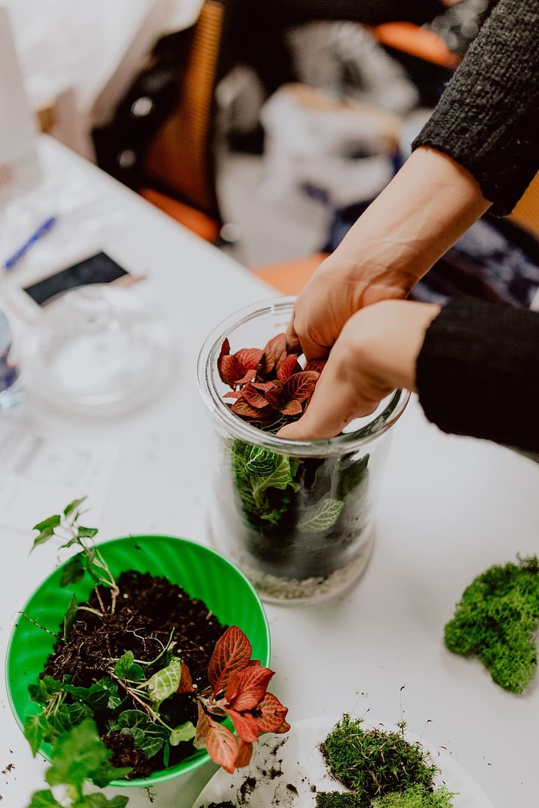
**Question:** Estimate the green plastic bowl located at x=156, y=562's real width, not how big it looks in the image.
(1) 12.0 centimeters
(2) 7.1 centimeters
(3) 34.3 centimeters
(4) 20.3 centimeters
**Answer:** 4

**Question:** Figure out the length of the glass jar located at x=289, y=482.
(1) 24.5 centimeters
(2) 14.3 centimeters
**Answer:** 1

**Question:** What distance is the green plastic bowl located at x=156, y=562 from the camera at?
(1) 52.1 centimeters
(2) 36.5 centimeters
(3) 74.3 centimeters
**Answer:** 3

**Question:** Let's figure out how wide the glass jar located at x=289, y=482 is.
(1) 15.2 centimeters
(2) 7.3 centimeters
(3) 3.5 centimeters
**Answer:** 1

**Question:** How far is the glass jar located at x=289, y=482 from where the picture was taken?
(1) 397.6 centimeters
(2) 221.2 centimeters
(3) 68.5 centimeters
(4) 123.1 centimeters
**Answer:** 3

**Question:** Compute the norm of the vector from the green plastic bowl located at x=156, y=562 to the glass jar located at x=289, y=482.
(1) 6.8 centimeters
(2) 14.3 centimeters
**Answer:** 2

